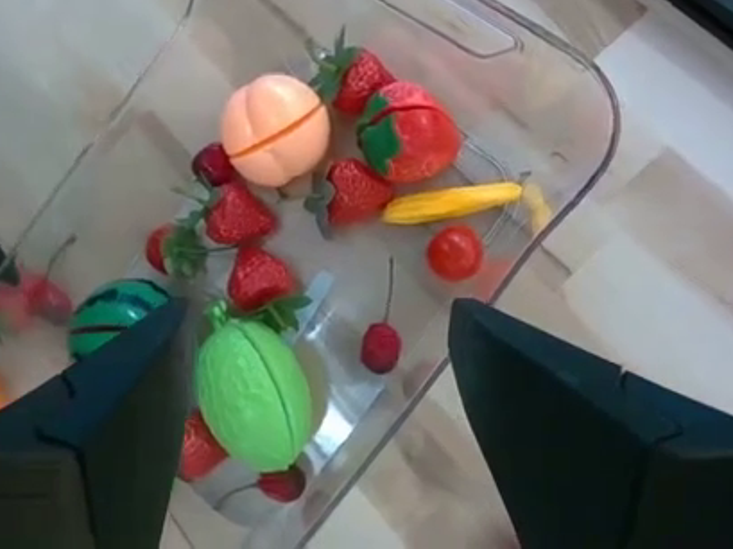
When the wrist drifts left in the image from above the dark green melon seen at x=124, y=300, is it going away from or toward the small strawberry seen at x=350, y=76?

away from

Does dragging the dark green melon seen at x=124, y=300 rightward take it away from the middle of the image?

no

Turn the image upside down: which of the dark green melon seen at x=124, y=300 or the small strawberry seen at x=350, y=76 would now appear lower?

the small strawberry

